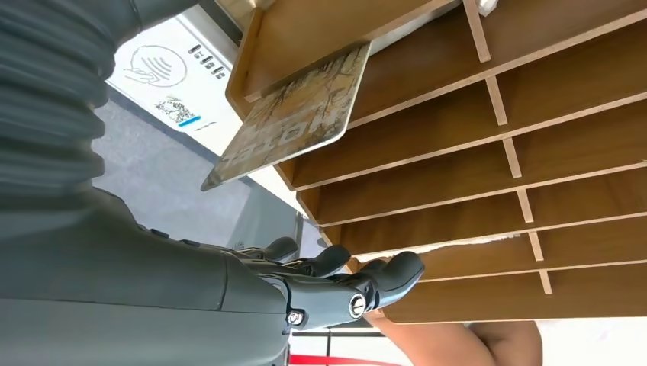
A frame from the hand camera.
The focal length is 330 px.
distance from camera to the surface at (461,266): 17 centimeters
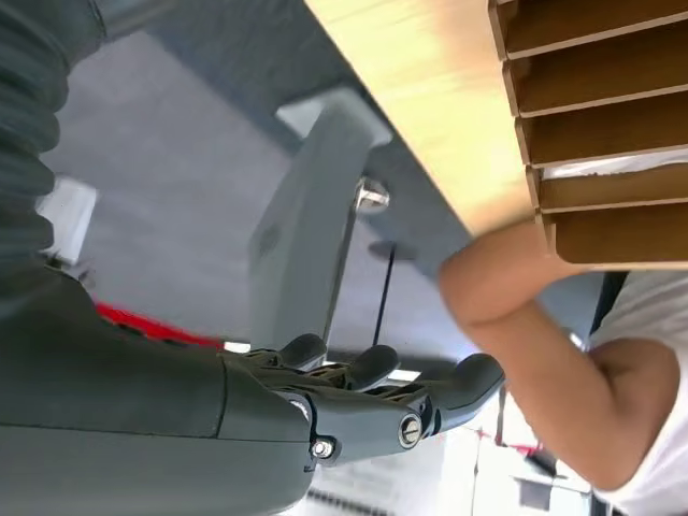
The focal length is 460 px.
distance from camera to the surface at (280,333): 120 centimeters
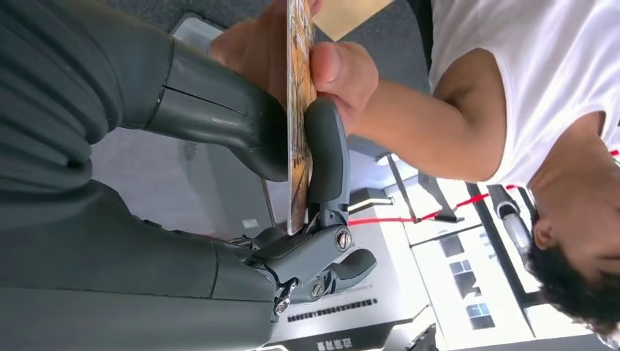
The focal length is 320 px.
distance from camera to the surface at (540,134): 51 centimeters
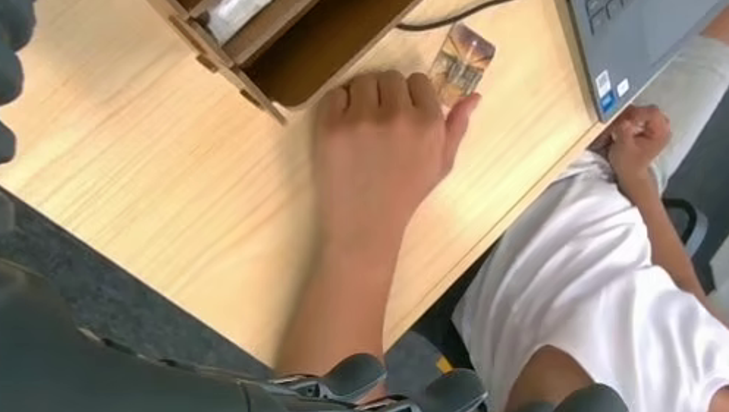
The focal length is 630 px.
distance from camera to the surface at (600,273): 72 centimeters
